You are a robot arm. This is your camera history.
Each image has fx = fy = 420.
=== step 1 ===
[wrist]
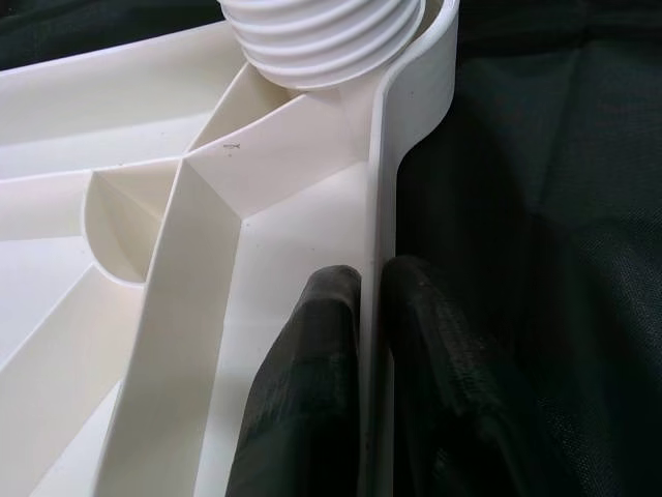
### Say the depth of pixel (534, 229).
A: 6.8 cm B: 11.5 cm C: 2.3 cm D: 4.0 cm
B: 11.5 cm

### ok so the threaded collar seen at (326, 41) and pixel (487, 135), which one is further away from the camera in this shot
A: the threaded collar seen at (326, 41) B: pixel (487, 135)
B: pixel (487, 135)

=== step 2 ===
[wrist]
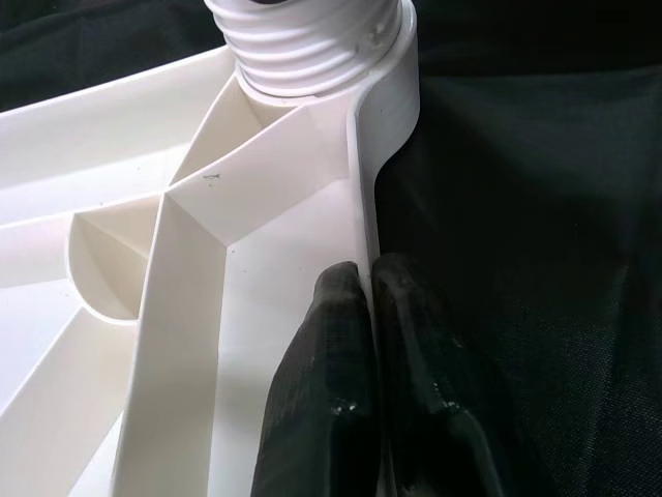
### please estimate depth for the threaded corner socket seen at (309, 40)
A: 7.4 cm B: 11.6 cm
B: 11.6 cm

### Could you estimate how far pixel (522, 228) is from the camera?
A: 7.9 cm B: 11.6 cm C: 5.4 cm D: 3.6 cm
B: 11.6 cm

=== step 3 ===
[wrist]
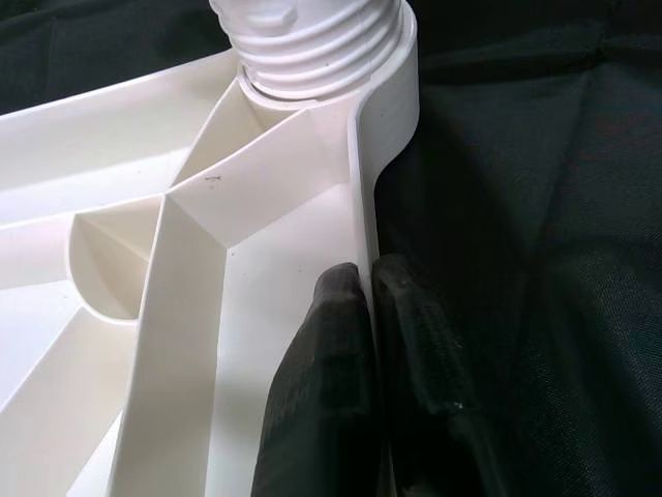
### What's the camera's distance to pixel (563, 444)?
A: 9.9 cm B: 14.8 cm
A: 9.9 cm

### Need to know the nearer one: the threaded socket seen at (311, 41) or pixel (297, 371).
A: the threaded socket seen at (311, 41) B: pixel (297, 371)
B: pixel (297, 371)

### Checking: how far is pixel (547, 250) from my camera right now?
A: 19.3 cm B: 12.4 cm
B: 12.4 cm

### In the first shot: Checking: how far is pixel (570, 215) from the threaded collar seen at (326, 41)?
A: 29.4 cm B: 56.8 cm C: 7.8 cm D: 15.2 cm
C: 7.8 cm

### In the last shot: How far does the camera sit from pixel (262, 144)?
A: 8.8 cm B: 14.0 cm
B: 14.0 cm

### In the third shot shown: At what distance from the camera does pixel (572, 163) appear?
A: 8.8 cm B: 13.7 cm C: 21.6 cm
B: 13.7 cm

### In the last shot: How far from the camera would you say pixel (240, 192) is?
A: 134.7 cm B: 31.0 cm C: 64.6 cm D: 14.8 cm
D: 14.8 cm

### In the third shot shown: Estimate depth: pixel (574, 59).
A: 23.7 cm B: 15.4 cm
B: 15.4 cm

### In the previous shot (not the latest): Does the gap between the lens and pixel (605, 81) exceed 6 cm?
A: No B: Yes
B: Yes

